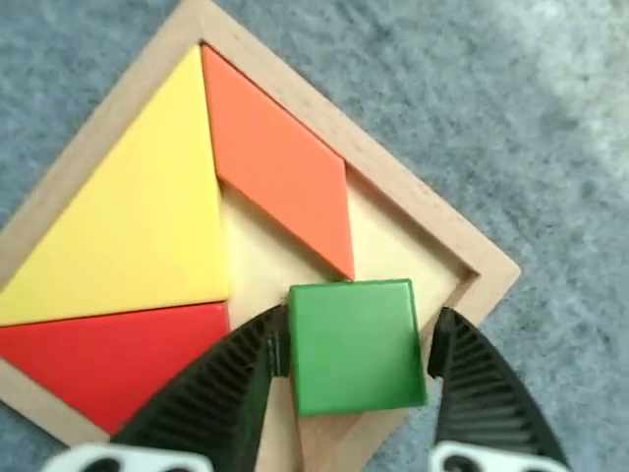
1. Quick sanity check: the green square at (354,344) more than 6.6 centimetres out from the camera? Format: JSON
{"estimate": true}
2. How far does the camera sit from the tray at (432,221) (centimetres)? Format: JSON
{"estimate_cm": 12.8}
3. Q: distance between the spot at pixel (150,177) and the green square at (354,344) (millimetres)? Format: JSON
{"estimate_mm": 71}
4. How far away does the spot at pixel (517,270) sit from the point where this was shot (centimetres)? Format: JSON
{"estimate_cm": 13.2}
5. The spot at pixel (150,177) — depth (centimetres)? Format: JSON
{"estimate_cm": 12.0}
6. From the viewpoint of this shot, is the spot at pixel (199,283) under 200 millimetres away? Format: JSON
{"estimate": true}
